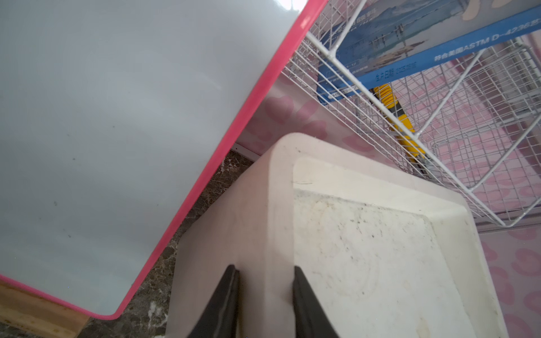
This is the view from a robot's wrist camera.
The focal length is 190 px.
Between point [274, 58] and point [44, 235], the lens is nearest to point [274, 58].
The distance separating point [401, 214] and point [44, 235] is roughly 11.8 in.
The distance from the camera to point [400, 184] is 5.7 in.
